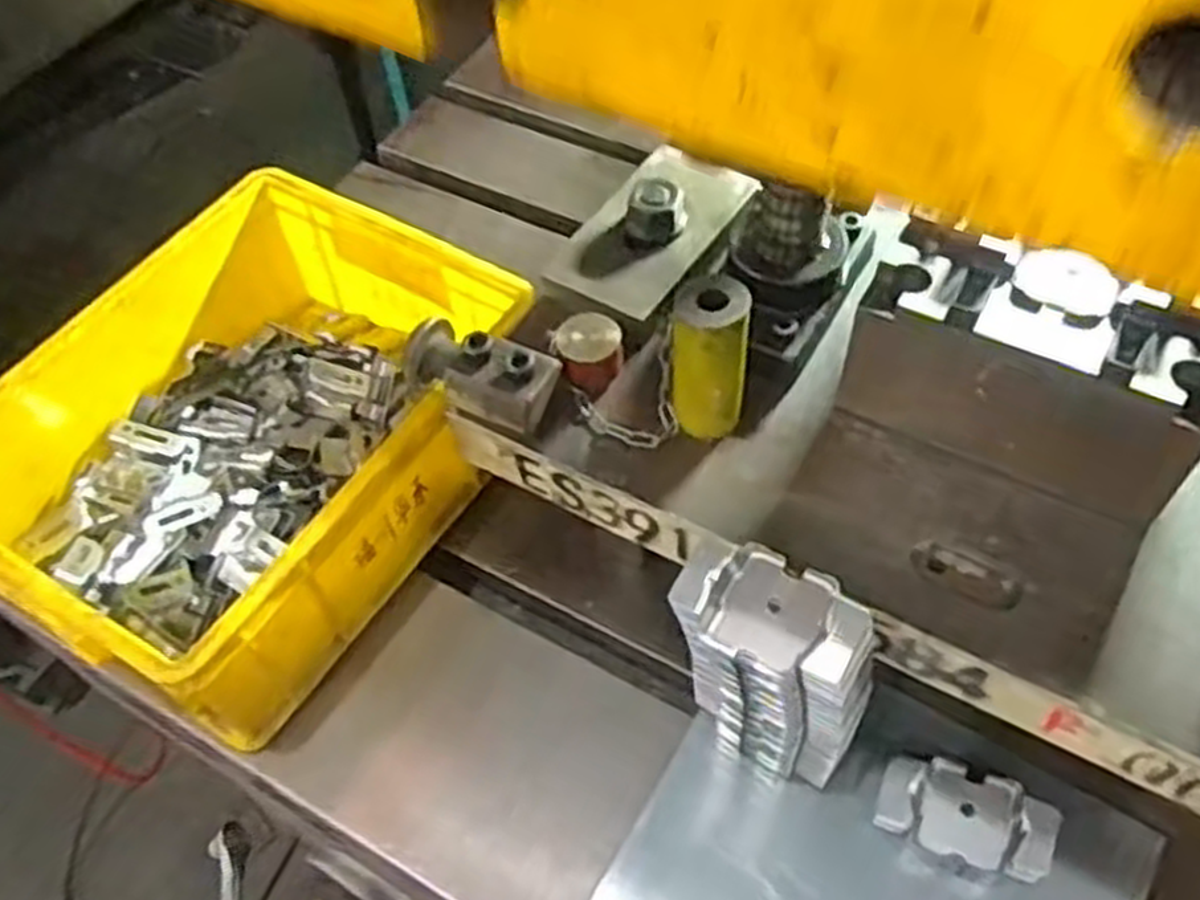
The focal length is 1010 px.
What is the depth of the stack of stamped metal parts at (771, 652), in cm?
53.5
